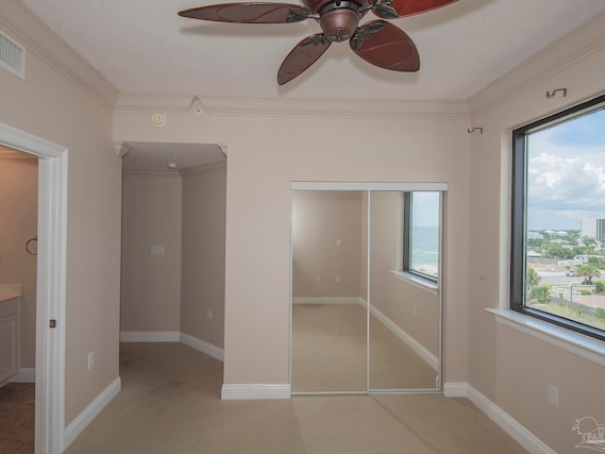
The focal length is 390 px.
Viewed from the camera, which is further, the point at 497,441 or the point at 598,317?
the point at 497,441

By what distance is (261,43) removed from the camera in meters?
2.37

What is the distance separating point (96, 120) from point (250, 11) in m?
2.17

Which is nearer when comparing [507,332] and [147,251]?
[507,332]

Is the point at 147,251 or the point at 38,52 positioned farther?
the point at 147,251

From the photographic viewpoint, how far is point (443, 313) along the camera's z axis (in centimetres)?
355

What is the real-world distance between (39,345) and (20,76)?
1.62m

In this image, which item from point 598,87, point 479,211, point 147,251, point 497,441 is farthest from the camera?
point 147,251

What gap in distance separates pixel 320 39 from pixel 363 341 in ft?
8.95

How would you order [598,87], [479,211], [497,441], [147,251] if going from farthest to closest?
[147,251] → [479,211] → [497,441] → [598,87]

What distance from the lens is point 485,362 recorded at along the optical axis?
3.22 metres

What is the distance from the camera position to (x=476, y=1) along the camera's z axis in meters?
1.97

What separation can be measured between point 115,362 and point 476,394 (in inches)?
125

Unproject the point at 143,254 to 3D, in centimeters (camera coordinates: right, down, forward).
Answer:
(-209, 36, 502)

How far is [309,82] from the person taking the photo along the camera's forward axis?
2990 millimetres

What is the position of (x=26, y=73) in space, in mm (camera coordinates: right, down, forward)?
(-1542, -854, 2116)

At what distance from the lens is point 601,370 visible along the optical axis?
6.93 ft

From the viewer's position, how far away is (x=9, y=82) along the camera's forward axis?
198 cm

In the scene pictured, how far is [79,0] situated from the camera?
6.31 feet

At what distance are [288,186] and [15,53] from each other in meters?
2.07

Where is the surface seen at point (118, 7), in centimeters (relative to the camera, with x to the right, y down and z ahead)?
(-96, -114, 198)

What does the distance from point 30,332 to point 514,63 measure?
15.3 ft

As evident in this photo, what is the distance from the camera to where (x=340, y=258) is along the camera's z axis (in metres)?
3.54
